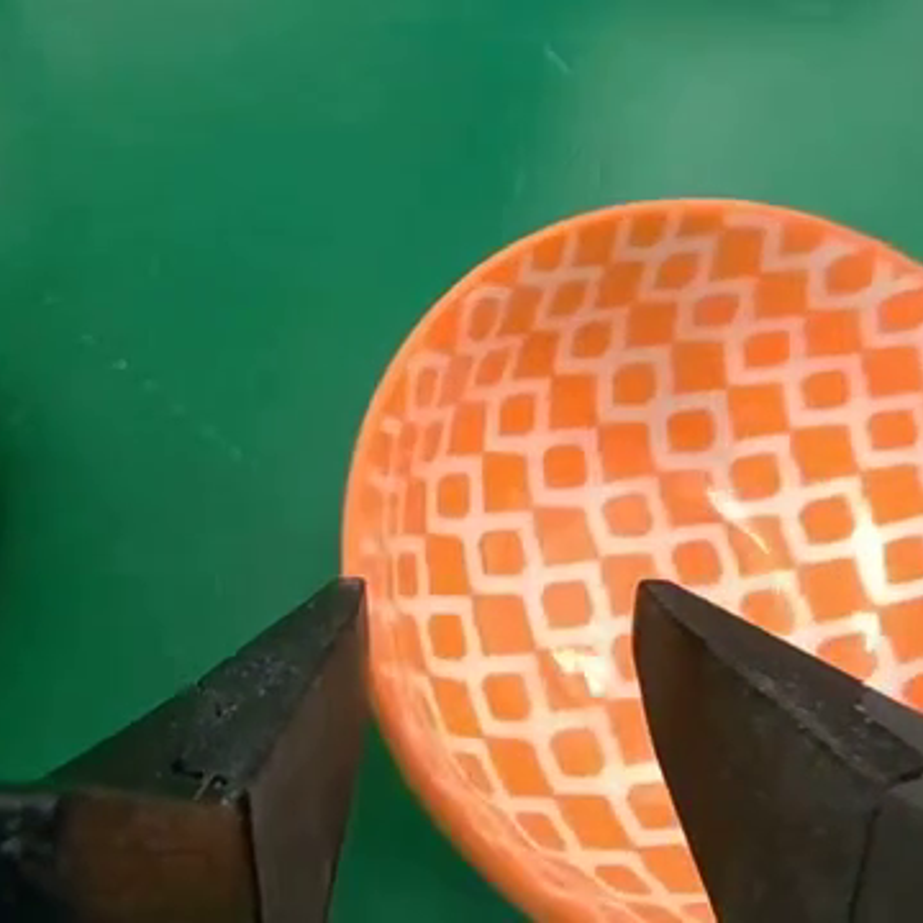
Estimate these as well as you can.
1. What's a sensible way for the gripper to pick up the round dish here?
Pinch it gently by the rim, with one finger inside and one outside.
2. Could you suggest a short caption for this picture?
Gripper reaching for a patterned orange bowl
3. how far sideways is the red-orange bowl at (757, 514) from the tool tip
About 5.7 cm to the right.
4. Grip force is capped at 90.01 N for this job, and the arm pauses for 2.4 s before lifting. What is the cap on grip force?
90.01 N
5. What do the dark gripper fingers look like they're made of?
Black plastic or rubber
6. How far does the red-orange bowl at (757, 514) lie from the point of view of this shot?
About 16.9 cm.
